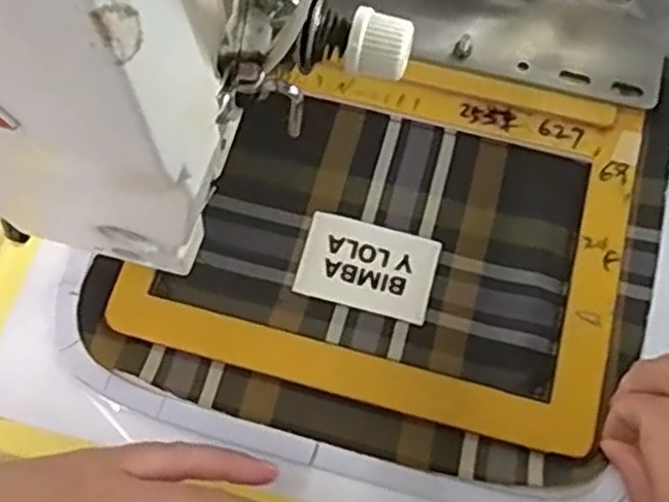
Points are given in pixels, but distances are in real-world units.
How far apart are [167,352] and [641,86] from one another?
25.8 cm

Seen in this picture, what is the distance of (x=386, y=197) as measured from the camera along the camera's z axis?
1.162 feet

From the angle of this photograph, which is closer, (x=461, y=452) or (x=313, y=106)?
(x=461, y=452)

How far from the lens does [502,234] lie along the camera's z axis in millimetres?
349

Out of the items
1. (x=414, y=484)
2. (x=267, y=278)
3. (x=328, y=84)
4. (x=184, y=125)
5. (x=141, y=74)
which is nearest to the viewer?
(x=141, y=74)

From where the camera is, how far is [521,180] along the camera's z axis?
0.36m

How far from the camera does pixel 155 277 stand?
13.20 inches

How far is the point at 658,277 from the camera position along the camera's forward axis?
1.123 feet

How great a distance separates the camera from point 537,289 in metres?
0.34

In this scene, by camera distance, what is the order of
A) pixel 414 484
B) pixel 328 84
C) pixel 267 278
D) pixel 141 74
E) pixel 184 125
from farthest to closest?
pixel 328 84 → pixel 267 278 → pixel 414 484 → pixel 184 125 → pixel 141 74

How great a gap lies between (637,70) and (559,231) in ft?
0.31

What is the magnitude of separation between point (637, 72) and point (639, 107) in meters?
0.02

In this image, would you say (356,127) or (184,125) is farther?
(356,127)

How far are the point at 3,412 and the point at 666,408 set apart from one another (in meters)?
0.27

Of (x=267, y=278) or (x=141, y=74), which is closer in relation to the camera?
(x=141, y=74)

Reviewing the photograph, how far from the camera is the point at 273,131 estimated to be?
36.9cm

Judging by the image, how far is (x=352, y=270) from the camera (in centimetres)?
34.1

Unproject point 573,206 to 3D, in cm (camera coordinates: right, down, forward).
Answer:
(11.2, -2.1, 35.4)

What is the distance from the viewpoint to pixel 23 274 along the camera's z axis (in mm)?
340

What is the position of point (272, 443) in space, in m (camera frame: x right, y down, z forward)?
(-0.026, 0.081, 0.313)

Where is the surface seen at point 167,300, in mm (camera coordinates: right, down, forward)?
(-75, 22, 335)

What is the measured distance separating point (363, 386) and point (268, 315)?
5.2cm

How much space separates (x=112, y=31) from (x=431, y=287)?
238 millimetres
